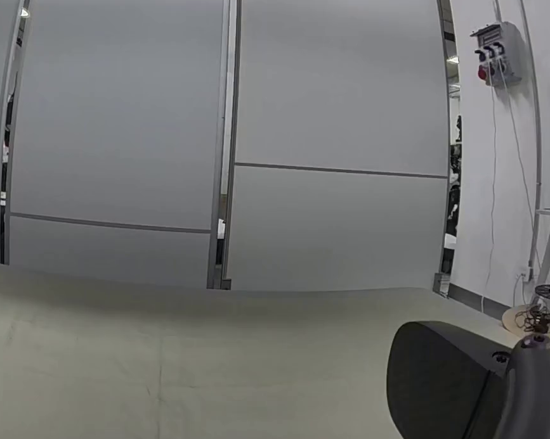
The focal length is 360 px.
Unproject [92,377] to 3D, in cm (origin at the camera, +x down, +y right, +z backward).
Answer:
(30.5, -31.3, -57.1)

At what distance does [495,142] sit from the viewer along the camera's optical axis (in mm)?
2171

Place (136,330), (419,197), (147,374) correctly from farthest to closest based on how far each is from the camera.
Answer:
(419,197), (136,330), (147,374)

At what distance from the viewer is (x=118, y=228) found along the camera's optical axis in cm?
147.1

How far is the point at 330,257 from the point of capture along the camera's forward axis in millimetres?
1722

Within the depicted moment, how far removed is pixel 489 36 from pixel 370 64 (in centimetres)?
109.6

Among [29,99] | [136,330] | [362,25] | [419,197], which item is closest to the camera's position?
[136,330]

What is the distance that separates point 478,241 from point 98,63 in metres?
2.58

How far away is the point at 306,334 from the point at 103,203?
3.413ft

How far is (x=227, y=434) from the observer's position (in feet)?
1.66

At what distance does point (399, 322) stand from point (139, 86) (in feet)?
4.44

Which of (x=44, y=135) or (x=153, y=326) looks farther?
(x=44, y=135)

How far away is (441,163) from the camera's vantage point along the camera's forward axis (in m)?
1.84

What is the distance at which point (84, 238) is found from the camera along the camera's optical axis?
4.720ft

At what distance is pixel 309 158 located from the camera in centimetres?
163.6

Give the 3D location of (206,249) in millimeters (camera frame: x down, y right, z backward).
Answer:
(138, -298, -1578)

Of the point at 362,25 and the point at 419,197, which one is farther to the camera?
the point at 419,197

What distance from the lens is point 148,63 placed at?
1407 mm

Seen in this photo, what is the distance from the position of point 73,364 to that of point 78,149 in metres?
1.09

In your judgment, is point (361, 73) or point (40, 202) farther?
point (361, 73)

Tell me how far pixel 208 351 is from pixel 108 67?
127.5cm

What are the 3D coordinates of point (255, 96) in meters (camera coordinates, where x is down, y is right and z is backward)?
(-0.542, -0.076, -1.538)

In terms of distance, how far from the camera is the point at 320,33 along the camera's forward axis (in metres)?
1.58
